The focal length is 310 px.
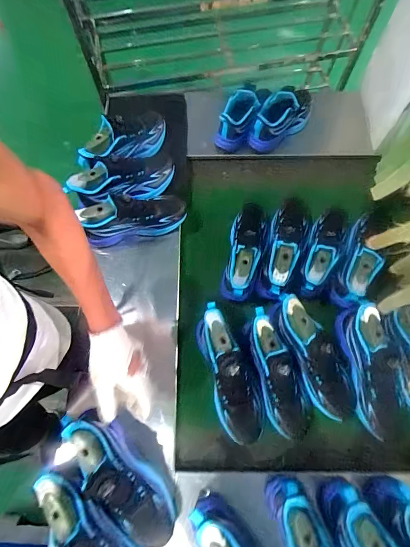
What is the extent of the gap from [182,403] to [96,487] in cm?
25.9

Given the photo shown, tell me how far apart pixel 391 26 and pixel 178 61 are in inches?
30.13

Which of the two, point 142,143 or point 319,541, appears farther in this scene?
point 142,143

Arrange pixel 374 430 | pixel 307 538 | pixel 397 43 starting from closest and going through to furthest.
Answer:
pixel 307 538 → pixel 374 430 → pixel 397 43

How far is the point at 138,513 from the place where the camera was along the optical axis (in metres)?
0.57

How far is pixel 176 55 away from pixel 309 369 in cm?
124.4

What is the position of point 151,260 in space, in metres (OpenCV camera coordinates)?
(-0.135, -0.034, 0.797)

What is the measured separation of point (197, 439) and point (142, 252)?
454 mm

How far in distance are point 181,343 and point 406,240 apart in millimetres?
550

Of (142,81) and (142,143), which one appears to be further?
(142,81)

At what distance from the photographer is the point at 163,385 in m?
0.72

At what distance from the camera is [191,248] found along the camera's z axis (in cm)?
84.5

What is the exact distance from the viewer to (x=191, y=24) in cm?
120.1

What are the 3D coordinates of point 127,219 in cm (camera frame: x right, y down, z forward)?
(-17.7, -12.3, 72.1)

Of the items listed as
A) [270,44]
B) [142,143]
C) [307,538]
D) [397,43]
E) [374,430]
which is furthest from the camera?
[270,44]

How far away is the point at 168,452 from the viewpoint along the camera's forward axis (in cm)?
65.3

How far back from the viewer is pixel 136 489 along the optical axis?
1.843 ft

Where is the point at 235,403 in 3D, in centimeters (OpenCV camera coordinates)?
(6.3, 26.7, 64.6)

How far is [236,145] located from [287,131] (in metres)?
0.15

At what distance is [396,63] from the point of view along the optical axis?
3.902ft

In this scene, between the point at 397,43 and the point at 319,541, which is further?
the point at 397,43

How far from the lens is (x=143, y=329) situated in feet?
2.46

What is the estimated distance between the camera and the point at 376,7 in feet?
3.48
